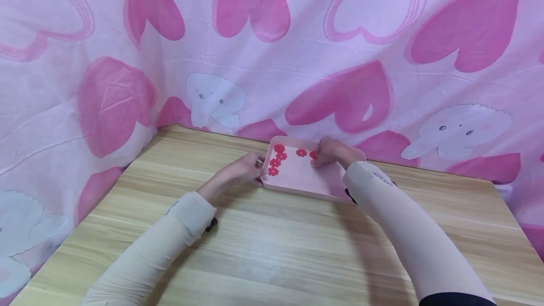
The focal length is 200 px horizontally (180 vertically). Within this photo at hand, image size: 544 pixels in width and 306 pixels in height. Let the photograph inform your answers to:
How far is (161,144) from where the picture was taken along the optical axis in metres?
0.578

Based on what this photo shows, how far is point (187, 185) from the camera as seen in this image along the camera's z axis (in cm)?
50.9

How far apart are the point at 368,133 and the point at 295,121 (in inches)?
7.98

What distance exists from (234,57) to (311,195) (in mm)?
405

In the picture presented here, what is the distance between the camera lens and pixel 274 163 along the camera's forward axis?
560 millimetres

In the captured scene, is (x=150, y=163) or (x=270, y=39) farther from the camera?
(x=150, y=163)

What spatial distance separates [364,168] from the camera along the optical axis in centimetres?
35.8

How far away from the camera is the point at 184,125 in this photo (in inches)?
24.56

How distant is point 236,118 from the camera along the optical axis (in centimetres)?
56.9

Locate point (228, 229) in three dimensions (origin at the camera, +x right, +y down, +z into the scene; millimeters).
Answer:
(-93, 188, 435)

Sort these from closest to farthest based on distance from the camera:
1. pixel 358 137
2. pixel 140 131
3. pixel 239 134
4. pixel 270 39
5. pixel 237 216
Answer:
pixel 270 39 < pixel 237 216 < pixel 140 131 < pixel 358 137 < pixel 239 134

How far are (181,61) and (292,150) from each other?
384 mm

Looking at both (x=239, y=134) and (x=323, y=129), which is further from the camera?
(x=239, y=134)

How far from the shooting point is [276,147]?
60.0 cm

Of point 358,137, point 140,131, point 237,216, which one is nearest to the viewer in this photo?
point 237,216

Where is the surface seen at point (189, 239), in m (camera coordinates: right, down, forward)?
(-0.140, 0.166, 0.338)

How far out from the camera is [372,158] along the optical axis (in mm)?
595

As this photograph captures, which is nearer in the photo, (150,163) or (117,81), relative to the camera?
(117,81)

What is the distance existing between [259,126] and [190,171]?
233 mm

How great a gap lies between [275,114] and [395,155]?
367 mm

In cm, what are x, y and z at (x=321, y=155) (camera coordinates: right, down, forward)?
(12.4, 0.9, 49.1)

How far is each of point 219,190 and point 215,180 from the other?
2.5 centimetres

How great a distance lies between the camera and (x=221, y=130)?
608 millimetres
